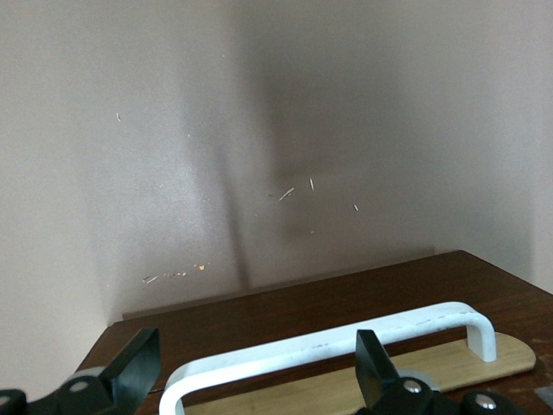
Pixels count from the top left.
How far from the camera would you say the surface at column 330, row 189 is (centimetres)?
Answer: Approximately 29.9 centimetres
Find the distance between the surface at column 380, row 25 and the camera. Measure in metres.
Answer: Approximately 0.275 metres
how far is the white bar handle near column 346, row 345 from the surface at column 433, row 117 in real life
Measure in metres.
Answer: Approximately 0.223 metres
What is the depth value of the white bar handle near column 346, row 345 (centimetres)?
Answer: Approximately 17.0 centimetres
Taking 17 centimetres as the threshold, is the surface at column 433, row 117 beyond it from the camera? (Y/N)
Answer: Y
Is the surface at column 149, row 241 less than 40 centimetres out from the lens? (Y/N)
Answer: Y
